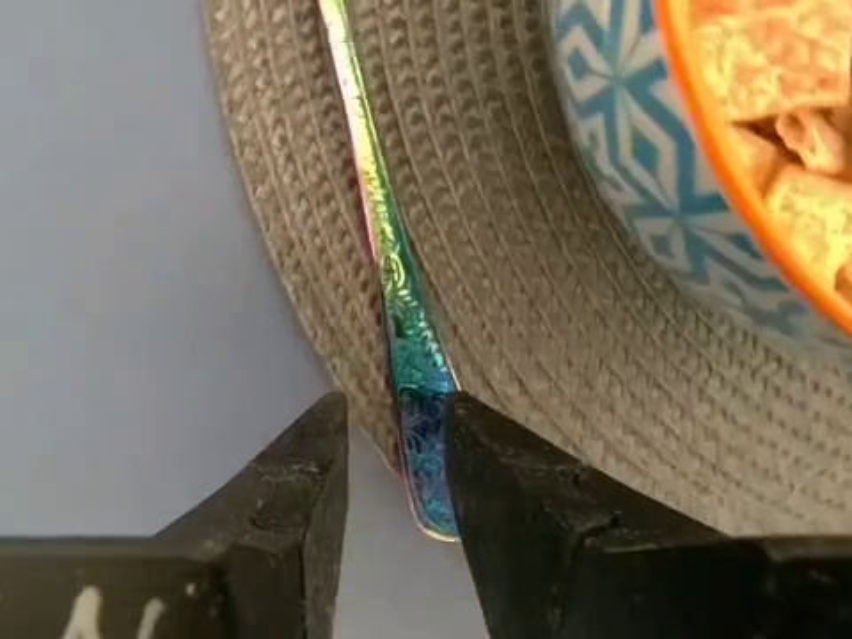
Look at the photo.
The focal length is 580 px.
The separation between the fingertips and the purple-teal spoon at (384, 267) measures 3 centimeters.
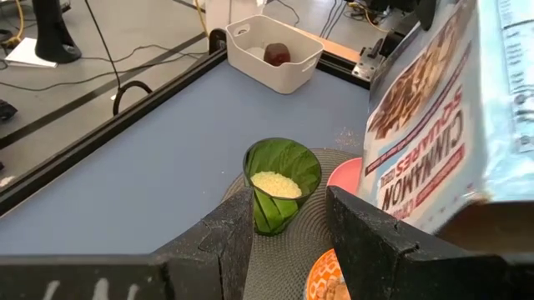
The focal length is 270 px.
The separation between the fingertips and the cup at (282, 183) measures 25 centimeters.
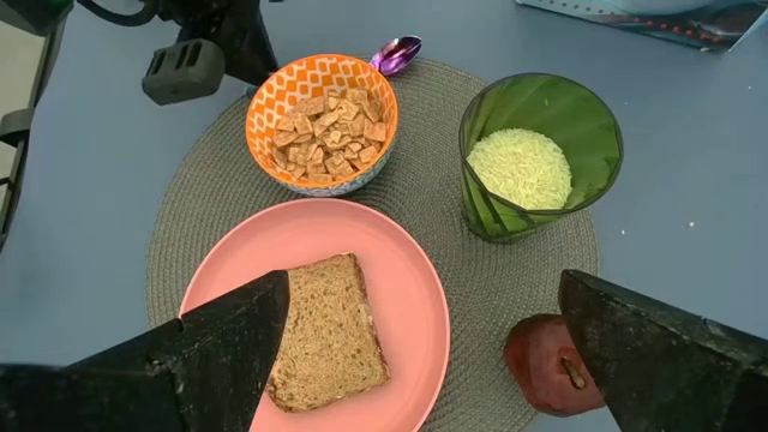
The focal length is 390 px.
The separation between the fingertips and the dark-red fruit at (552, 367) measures 15 centimeters.
